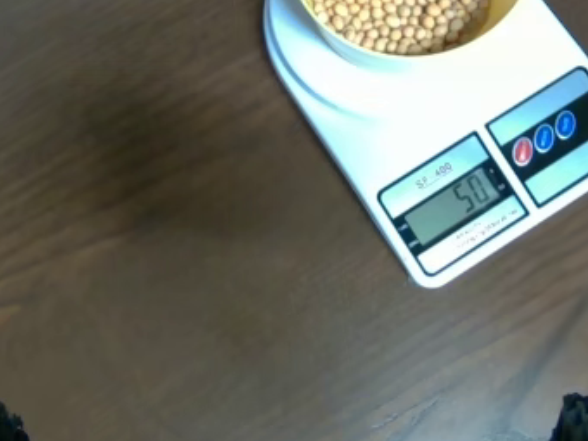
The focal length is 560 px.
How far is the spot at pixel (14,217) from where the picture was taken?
33.9 cm.
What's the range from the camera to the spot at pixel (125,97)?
35.2 cm.
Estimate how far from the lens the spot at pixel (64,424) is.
31.2 cm.
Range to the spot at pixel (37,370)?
31.9 cm.
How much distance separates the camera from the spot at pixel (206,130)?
34.5 cm.
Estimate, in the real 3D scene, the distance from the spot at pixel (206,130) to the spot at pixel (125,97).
5.6 cm.
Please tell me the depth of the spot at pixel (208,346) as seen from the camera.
31.8 cm.
